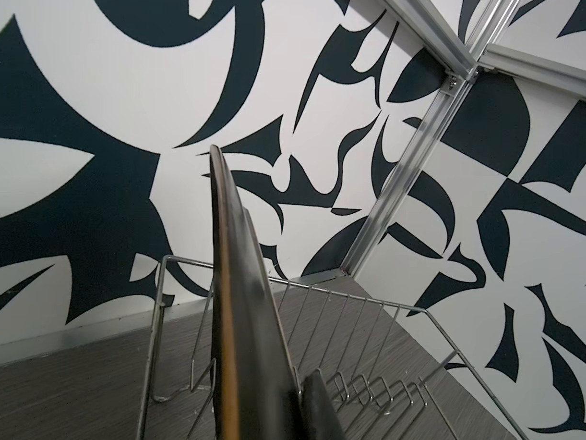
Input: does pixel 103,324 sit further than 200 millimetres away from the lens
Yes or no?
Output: yes
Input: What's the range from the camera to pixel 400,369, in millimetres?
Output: around 497 millimetres
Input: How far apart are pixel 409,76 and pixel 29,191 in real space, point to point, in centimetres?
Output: around 50.2 centimetres
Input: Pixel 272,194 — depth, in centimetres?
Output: around 44.5 centimetres
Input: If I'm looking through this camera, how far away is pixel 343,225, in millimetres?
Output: around 632 millimetres
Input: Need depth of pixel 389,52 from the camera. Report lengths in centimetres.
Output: around 44.0 centimetres
